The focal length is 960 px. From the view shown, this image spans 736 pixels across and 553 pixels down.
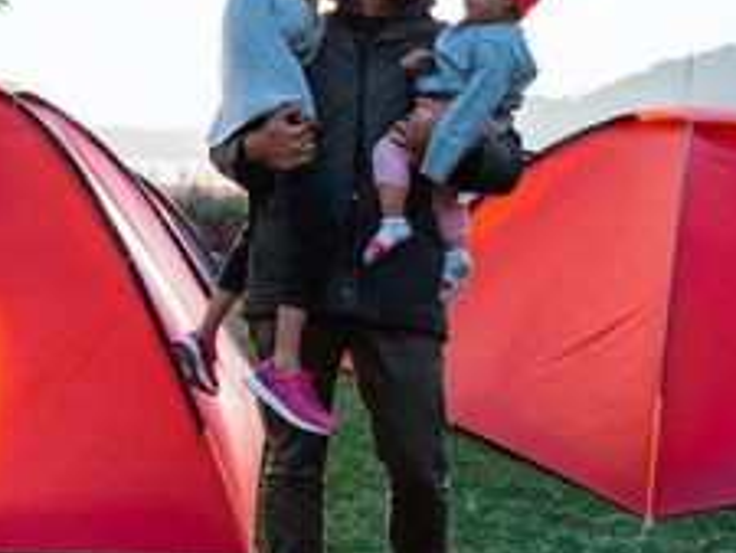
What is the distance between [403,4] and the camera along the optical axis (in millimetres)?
2735

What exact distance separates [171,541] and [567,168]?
9.55 ft

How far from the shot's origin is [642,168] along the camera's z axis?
482 centimetres

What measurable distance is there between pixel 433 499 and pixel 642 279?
6.86 feet

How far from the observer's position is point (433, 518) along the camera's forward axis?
9.53ft

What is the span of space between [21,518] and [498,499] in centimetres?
208

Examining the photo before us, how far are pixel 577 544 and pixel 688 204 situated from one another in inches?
65.4

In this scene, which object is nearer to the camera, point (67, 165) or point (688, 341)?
point (67, 165)

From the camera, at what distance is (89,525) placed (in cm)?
341

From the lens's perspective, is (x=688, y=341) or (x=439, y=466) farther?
(x=688, y=341)

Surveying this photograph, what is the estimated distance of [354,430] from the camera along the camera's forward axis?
5.38 meters

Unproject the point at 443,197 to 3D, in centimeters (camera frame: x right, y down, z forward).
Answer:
(21, -23, 279)

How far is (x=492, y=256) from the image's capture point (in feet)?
17.5

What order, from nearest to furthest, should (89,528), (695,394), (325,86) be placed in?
(325,86) → (89,528) → (695,394)

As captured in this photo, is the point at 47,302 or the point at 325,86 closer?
the point at 325,86

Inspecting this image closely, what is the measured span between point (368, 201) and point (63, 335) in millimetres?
1459

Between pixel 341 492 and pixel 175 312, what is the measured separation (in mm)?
1229

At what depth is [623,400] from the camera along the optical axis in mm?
4421

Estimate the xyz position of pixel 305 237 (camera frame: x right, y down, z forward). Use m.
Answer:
(-0.17, -0.11, 2.59)

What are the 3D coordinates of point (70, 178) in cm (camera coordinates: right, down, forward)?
(-115, -38, 360)

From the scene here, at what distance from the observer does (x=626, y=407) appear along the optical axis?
440 centimetres

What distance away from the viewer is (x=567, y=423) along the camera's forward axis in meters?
4.65

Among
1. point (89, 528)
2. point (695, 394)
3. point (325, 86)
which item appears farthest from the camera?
point (695, 394)
